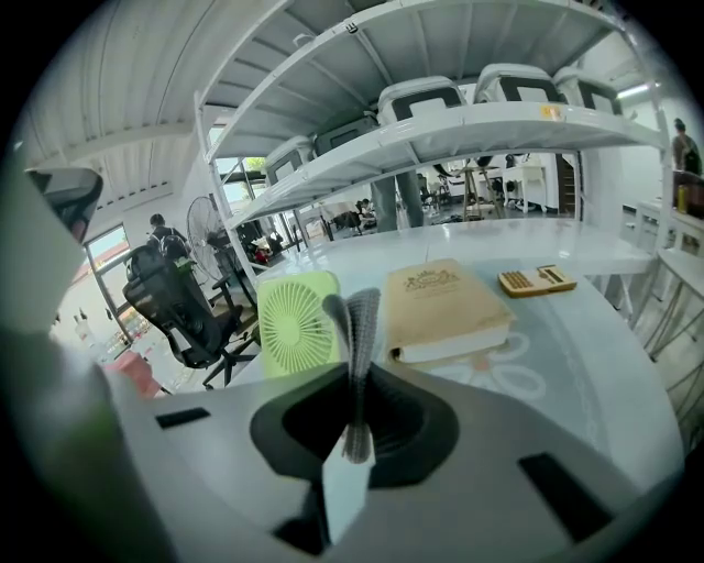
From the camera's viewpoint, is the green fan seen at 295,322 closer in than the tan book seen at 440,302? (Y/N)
Y.
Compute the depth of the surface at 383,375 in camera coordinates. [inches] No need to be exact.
It's 3 in away.
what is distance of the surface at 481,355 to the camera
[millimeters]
Roughly 166 mm.
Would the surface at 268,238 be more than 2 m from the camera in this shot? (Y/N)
Y.
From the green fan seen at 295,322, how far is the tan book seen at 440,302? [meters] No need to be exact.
It's about 0.19 m.
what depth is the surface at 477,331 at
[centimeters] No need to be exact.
16 cm.
